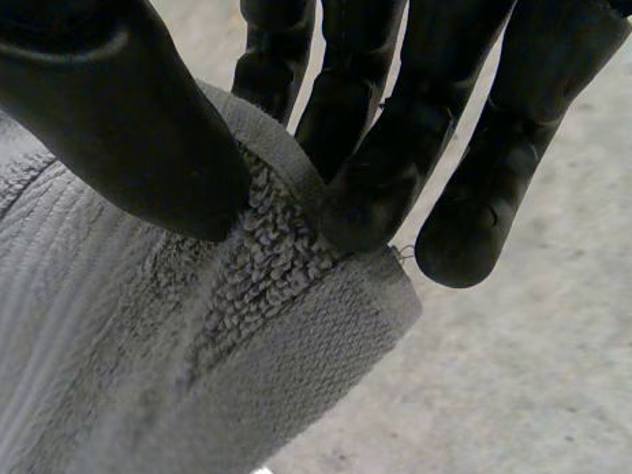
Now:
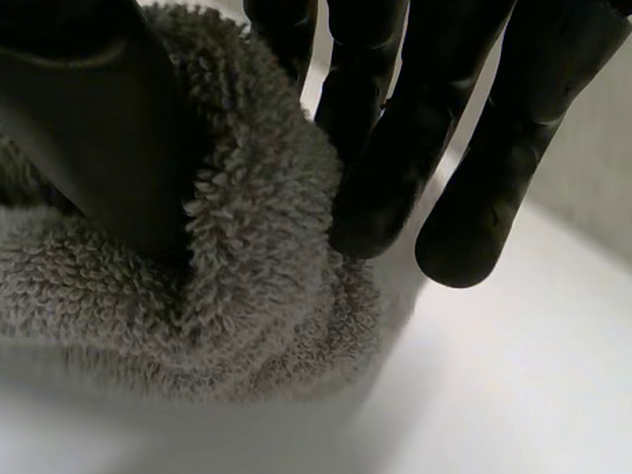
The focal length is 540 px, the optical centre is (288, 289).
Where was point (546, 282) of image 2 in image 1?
out of view
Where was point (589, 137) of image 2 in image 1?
out of view
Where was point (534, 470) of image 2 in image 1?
out of view
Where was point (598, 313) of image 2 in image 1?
out of view
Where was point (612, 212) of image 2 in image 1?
out of view
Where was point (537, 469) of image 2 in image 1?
out of view
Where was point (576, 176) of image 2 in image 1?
out of view
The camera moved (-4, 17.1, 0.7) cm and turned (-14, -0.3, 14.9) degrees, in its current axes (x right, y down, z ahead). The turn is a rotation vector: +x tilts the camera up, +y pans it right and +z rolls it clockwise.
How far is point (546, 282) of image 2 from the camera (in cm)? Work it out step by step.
In image 1: out of view, so can't triangulate
Depth ≈ 47.5 cm
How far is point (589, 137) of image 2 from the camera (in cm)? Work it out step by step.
In image 1: out of view, so can't triangulate
Depth ≈ 56.6 cm
